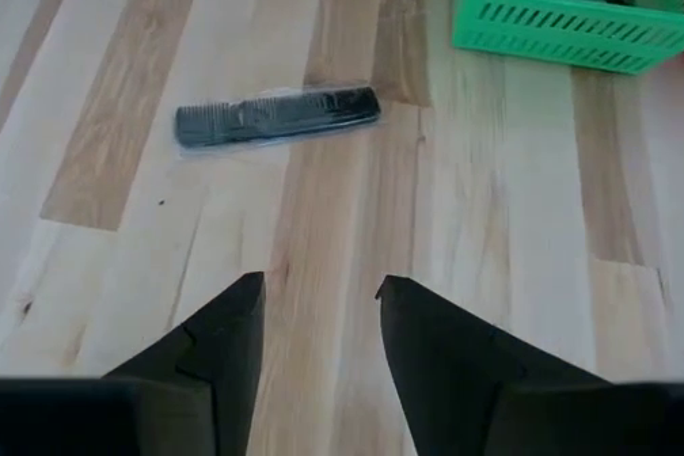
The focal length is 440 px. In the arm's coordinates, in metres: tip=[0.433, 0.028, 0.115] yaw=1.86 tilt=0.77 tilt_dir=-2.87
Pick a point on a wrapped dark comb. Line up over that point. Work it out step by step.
Wrapped dark comb: pixel (280, 114)
Where the gripper would land: (297, 349)
Error right in the image ≈ -0.009 m
Error up in the image ≈ 0.140 m
Image right, in the arm's axes = (cos(yaw), sin(yaw)) = (cos(1.86), sin(1.86)) = (-0.285, 0.958)
Image up, in the arm's axes = (-sin(yaw), cos(yaw)) = (-0.958, -0.285)
Move = error right × image right + error up × image up = -0.009 × (-0.285, 0.958) + 0.140 × (-0.958, -0.285) = (-0.132, -0.049) m
Target = tip + move = (0.433, 0.028) + (-0.132, -0.049) = (0.301, -0.021) m
Distance to move = √((-0.132)² + (-0.049)²) = 0.141 m
Lined up before moving (within 0.02 m)? 0.141 ≥ 0.02, so no
